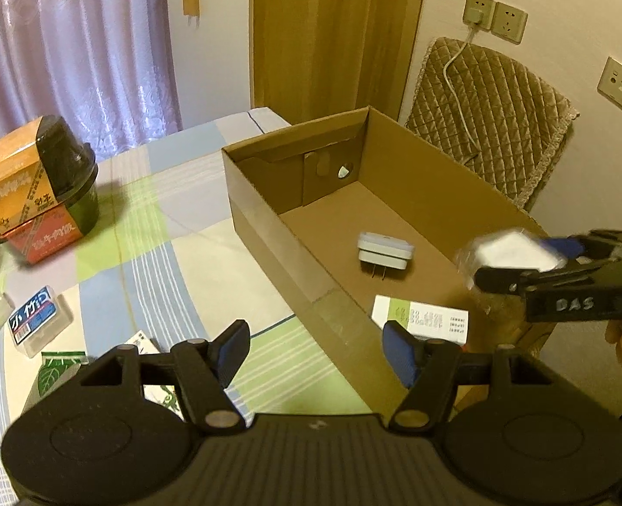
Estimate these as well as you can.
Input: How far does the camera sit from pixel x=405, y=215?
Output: 43.9 centimetres
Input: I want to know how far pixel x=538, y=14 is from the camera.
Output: 42.5 centimetres
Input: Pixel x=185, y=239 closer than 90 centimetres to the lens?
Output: yes
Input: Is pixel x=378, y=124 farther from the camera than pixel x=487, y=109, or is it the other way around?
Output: pixel x=487, y=109
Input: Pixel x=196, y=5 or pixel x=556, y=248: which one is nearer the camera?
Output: pixel x=556, y=248
